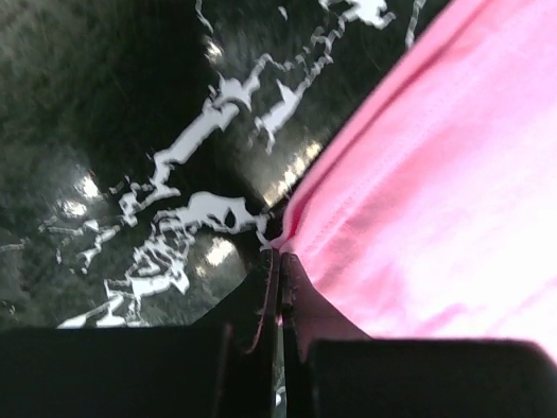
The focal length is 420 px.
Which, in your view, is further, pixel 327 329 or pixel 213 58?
pixel 213 58

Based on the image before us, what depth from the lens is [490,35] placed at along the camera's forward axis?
0.136 metres

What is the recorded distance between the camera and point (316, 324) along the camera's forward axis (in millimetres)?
83

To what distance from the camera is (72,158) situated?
116 mm

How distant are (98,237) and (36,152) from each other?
3.2 centimetres

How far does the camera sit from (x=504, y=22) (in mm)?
135

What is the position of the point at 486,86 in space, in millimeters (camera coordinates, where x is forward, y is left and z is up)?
(146, -75, 44)

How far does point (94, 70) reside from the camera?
4.16 inches

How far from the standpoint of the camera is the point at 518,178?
177 mm

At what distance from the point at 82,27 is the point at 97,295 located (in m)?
0.086

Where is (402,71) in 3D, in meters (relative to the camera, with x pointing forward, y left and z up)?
(0.134, -0.041, 0.045)

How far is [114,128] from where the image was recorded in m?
0.115

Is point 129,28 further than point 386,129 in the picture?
No

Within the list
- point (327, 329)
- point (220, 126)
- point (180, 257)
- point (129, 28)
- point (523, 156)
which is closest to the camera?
point (327, 329)

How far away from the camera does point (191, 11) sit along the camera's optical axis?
106mm

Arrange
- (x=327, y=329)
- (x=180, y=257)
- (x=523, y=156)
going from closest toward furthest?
(x=327, y=329), (x=180, y=257), (x=523, y=156)

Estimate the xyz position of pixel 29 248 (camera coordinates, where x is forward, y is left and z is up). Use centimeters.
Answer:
(12.6, 7.5, -1.2)

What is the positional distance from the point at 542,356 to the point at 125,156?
113 millimetres

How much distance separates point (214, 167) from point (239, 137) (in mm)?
12

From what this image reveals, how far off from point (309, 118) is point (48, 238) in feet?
0.290

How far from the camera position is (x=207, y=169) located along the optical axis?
131 mm

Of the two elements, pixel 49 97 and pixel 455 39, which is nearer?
pixel 49 97

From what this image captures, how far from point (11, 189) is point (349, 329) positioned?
98 millimetres
